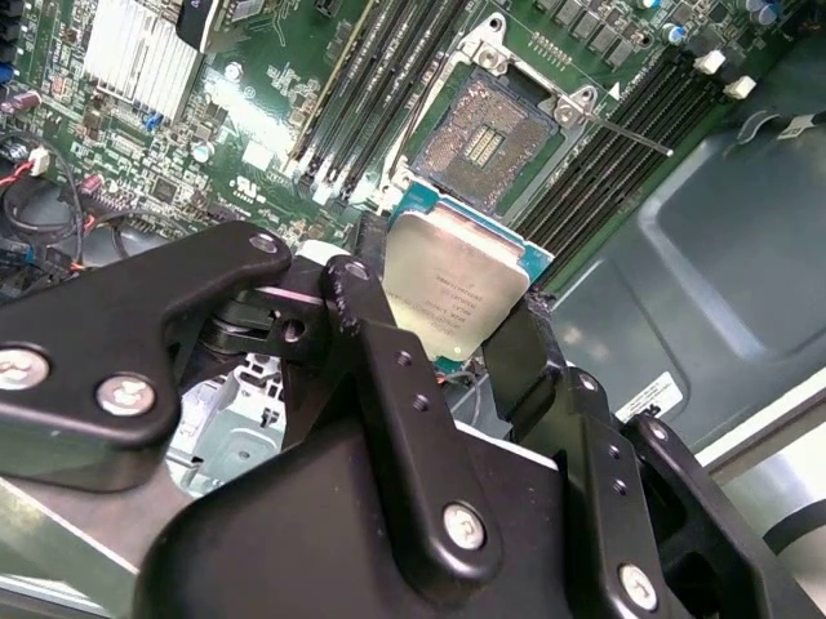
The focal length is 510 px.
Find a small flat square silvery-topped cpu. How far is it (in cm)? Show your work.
Position in the image: (460, 284)
Opposite edges: (386, 237), (505, 316)
Apparent span = √((505 - 386)² + (316 - 237)²) = 143 px
Actual span ≈ 4.2 cm
Depth = focal length × actual span / apparent span = 510 × 4.2 / 143 = 15.0 cm
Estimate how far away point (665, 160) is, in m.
0.261
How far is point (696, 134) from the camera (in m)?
0.253
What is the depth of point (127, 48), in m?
0.231
